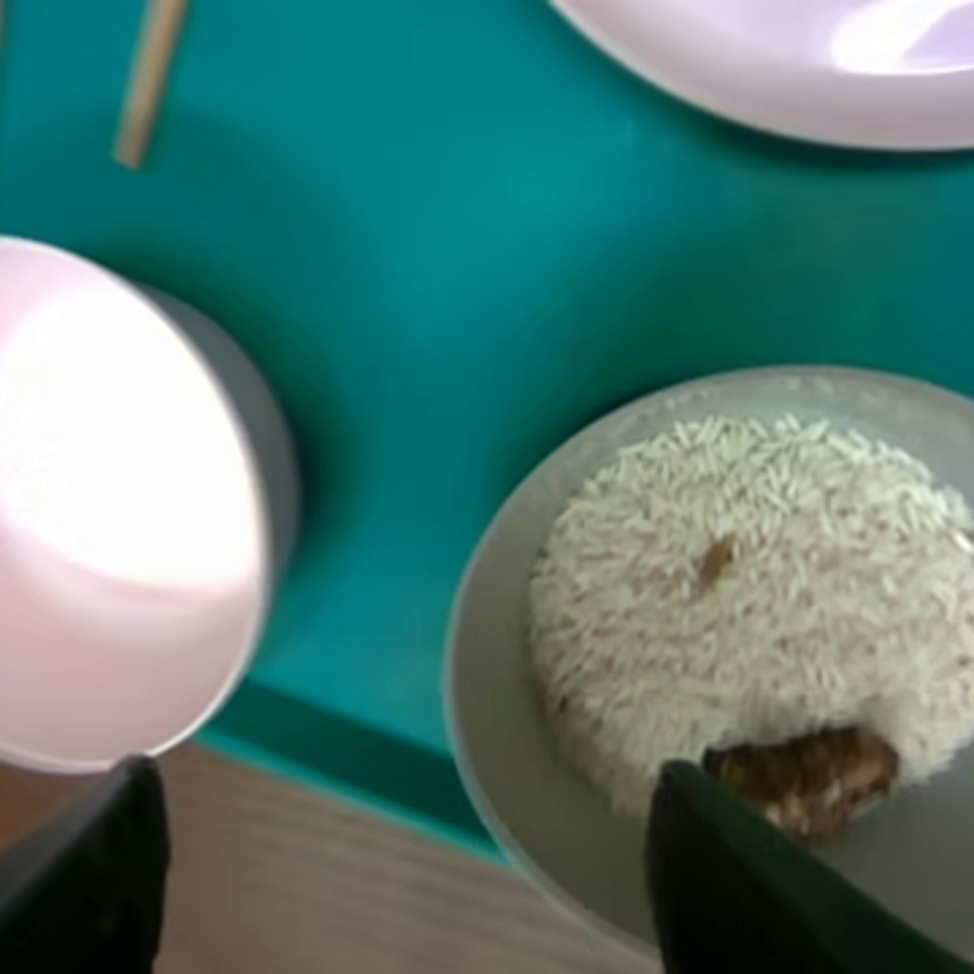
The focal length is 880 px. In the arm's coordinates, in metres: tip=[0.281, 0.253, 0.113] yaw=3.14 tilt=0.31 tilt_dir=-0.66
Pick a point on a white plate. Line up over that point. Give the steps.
White plate: at (848, 71)
Spot straight below the gripper: (514, 552)
Offset right in the picture ~ 0.058 m
Offset up in the picture ~ 0.094 m
Picture right, in the arm's axes = (cos(yaw), sin(yaw)) = (cos(3.14), sin(3.14)) = (-1.000, 0.002)
Picture up, in the arm's axes = (-sin(yaw), cos(yaw)) = (-0.002, -1.000)
Move = offset right * picture right + offset up * picture up = 0.058 * (-1.000, 0.002) + 0.094 * (-0.002, -1.000) = (-0.058, -0.094) m
Target = tip + move = (0.281, 0.253) + (-0.058, -0.094) = (0.223, 0.159) m
Length of the move = sqrt((-0.058)**2 + (-0.094)**2) = 0.110 m
Already lined up (within 0.02 m)? 0.110 >= 0.02, so no
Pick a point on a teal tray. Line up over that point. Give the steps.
Teal tray: at (485, 242)
Spot straight below the gripper: (514, 552)
Offset right in the picture ~ -0.013 m
Offset up in the picture ~ 0.063 m
Picture right, in the arm's axes = (cos(yaw), sin(yaw)) = (cos(3.14), sin(3.14)) = (-1.000, 0.002)
Picture up, in the arm's axes = (-sin(yaw), cos(yaw)) = (-0.002, -1.000)
Move = offset right * picture right + offset up * picture up = -0.013 * (-1.000, 0.002) + 0.063 * (-0.002, -1.000) = (0.013, -0.063) m
Target = tip + move = (0.281, 0.253) + (0.013, -0.063) = (0.294, 0.190) m
Length of the move = sqrt(0.013**2 + (-0.063)**2) = 0.064 m
Already lined up (within 0.02 m)? 0.064 >= 0.02, so no
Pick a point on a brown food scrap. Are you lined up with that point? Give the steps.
Brown food scrap: at (818, 775)
Spot straight below the gripper: (514, 552)
Offset right in the picture ~ 0.062 m
Offset up in the picture ~ -0.042 m
Picture right, in the arm's axes = (cos(yaw), sin(yaw)) = (cos(3.14), sin(3.14)) = (-1.000, 0.002)
Picture up, in the arm's axes = (-sin(yaw), cos(yaw)) = (-0.002, -1.000)
Move = offset right * picture right + offset up * picture up = 0.062 * (-1.000, 0.002) + (-0.042) * (-0.002, -1.000) = (-0.062, 0.042) m
Target = tip + move = (0.281, 0.253) + (-0.062, 0.042) = (0.219, 0.295) m
Length of the move = sqrt((-0.062)**2 + 0.042**2) = 0.075 m
Lined up (within 0.02 m)? 0.075 >= 0.02, so no
